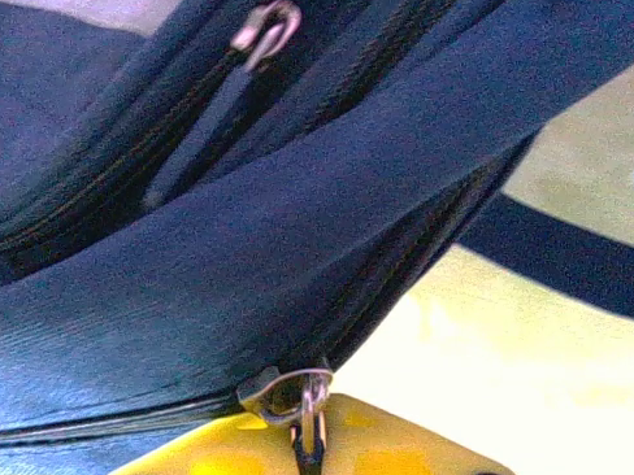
- Which is further into the scene, the spot at pixel x=209, y=399 or the spot at pixel x=533, y=264?
- the spot at pixel x=533, y=264
- I'd like the distance from the camera to the spot at pixel x=290, y=270. Roughly is fine. Don't use digits.
- sixty-nine millimetres
- Would you say the spot at pixel x=152, y=257 sits under 100 millimetres away from the camera? (Y/N)
- Y
- what is distance of the spot at pixel x=292, y=323 to the camera
Roughly is fine. Don't use digits.
- seventy-seven millimetres
- How much further from the lens than the spot at pixel x=303, y=65 is the spot at pixel x=546, y=321? Roughly is fine. Don't use digits.
- eighty-one millimetres
- Checking: how far is the spot at pixel x=290, y=270 from the spot at pixel x=303, y=65? Roughly is fine. Don't use digits.
- thirty-seven millimetres
